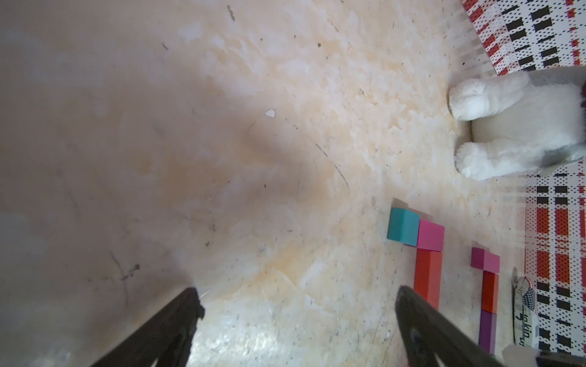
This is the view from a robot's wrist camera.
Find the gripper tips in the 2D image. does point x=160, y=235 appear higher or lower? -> higher
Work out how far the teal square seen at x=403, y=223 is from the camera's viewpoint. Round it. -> 19 cm
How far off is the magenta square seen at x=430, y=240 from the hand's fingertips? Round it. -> 19 cm
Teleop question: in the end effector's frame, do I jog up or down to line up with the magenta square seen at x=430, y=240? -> down
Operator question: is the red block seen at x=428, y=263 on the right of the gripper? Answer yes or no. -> yes
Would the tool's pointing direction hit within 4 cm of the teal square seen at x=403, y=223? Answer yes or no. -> no
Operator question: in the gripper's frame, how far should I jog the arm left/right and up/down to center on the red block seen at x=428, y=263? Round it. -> 14 cm to the right, then 9 cm down
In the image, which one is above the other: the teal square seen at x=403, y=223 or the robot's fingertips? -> the teal square seen at x=403, y=223
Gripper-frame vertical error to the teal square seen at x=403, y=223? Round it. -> 3 cm down
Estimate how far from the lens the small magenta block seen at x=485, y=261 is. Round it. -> 32 cm
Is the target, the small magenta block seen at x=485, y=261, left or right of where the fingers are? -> right
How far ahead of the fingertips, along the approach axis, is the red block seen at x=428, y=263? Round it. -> 10 cm
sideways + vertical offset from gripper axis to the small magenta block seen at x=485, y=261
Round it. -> 30 cm to the right, then 16 cm down
